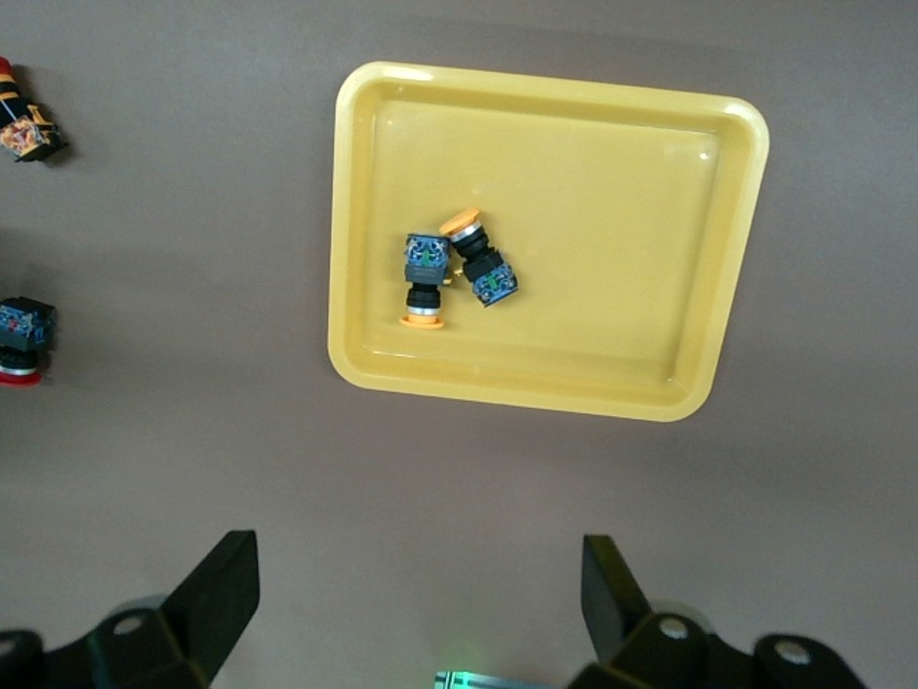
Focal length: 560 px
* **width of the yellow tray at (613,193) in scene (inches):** 13
